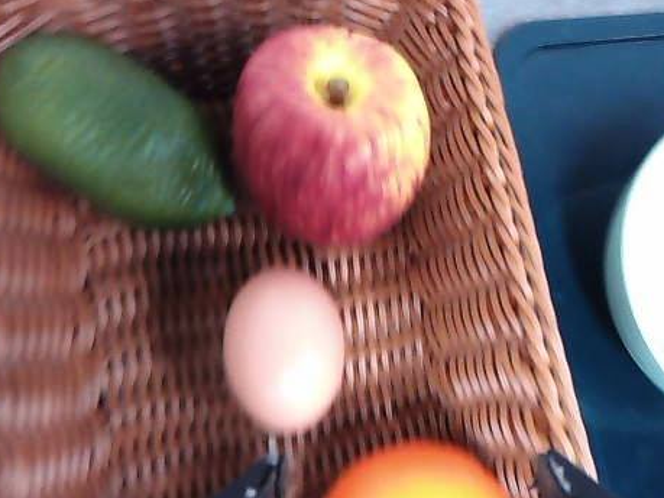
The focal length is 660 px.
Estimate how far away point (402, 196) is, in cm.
23.5
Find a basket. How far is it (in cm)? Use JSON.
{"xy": [91, 424], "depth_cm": 24.1}
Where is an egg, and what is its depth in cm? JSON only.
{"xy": [285, 336], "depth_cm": 23.2}
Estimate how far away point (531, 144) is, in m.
0.313
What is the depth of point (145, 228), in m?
0.240
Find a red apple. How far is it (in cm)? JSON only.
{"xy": [330, 128], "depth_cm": 21.1}
